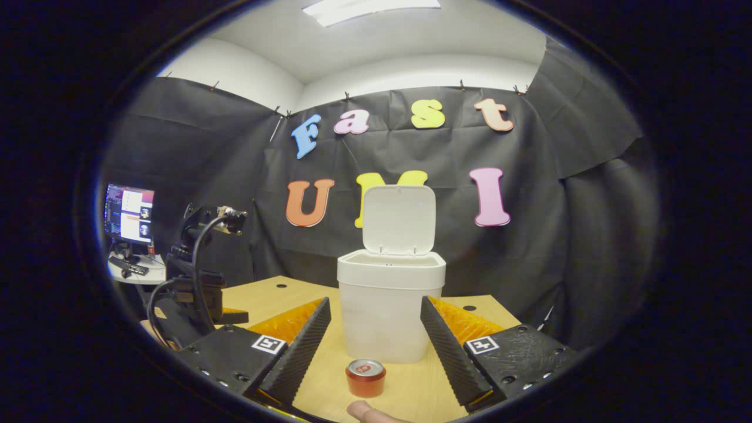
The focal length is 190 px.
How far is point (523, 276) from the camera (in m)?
0.622
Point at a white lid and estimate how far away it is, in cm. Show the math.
Location: (398, 204)
Opposite edges: (363, 220), (435, 220)
Size in pixels = 435 − 363 = 72 px
Real size ≈ 19.3 cm
Depth = focal length × real size / size in pixels = 190 × 19.3 / 72 = 50.9 cm
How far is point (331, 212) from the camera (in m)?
0.949
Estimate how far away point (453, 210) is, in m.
0.777
